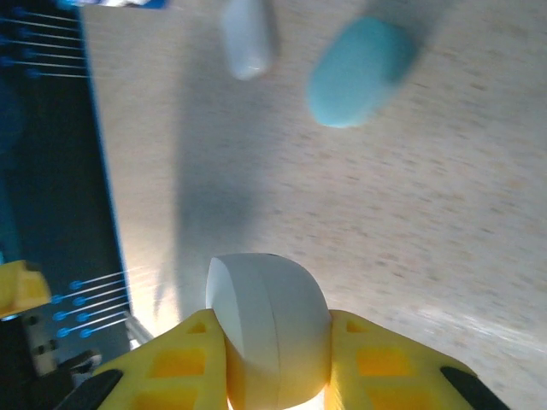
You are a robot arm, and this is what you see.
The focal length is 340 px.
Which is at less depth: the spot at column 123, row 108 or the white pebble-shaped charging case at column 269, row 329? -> the white pebble-shaped charging case at column 269, row 329
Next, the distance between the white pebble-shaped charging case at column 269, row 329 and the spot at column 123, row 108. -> 54.9cm
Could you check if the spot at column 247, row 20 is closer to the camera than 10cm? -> nope
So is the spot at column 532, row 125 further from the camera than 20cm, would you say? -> nope
